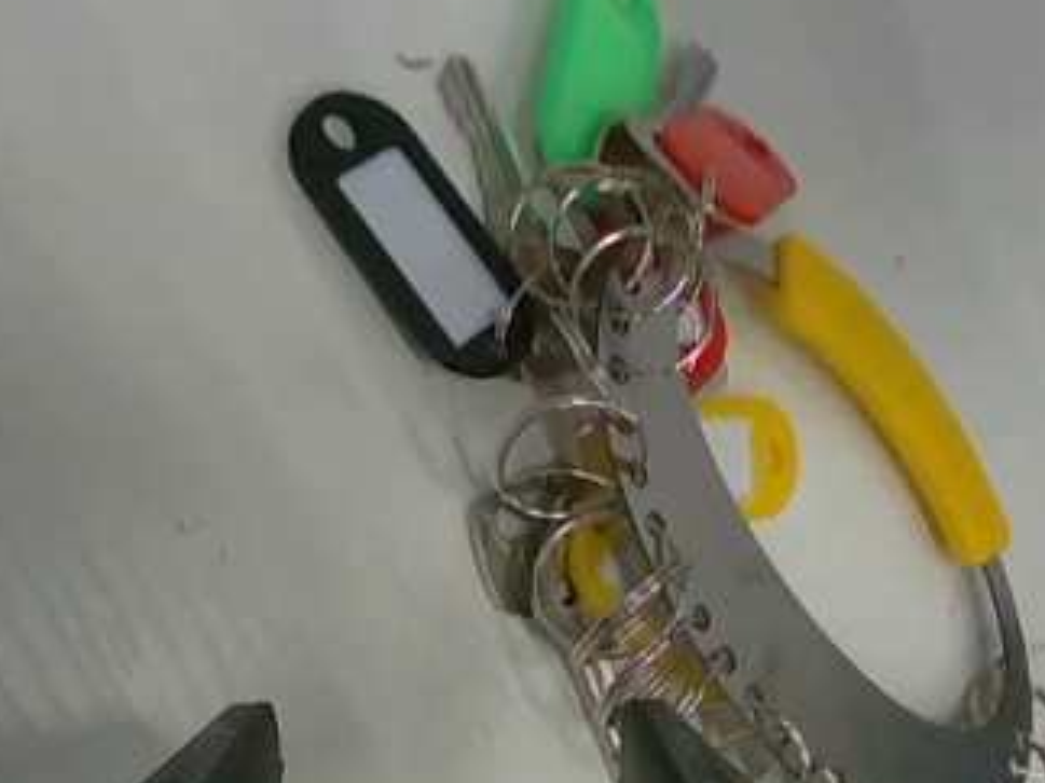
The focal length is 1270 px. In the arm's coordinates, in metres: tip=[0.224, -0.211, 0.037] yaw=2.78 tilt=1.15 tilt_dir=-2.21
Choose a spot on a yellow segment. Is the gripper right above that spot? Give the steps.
Yellow segment: at (836, 321)
Going straight down, the gripper lands at: (332, 738)
Offset right in the image ≈ 0.096 m
Offset up in the image ≈ 0.077 m
Image right, in the arm's axes = (cos(yaw), sin(yaw)) = (cos(2.78), sin(2.78)) = (-0.935, 0.354)
Image up, in the arm's axes = (-sin(yaw), cos(yaw)) = (-0.354, -0.935)
Move = offset right × image right + offset up × image up = 0.096 × (-0.935, 0.354) + 0.077 × (-0.354, -0.935) = (-0.117, -0.038) m
Goal = tip + move = (0.224, -0.211) + (-0.117, -0.038) = (0.107, -0.249) m
Length of the move = √((-0.117)² + (-0.038)²) = 0.123 m
Lined up (within 0.02 m)? 0.123 ≥ 0.02, so no
